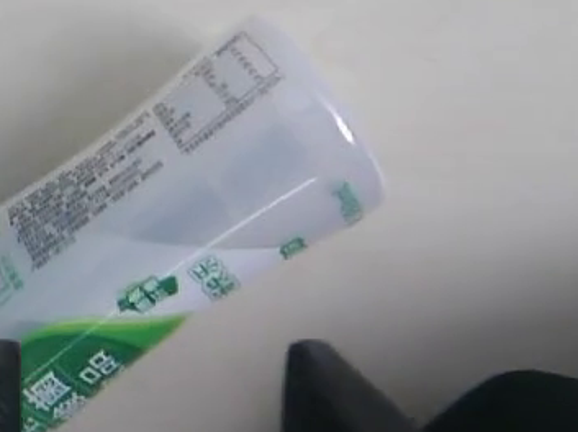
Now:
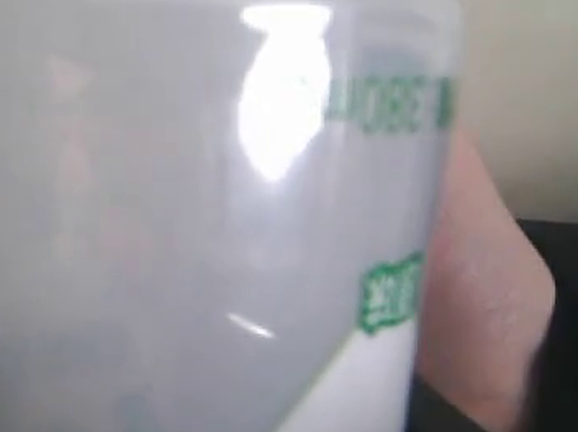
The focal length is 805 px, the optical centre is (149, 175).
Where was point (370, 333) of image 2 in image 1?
moved
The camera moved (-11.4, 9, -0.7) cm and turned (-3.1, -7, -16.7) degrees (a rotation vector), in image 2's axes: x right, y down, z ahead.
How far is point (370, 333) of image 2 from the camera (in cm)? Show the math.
Same point in image 1: it moved, so can't triangulate
Depth ≈ 7.6 cm
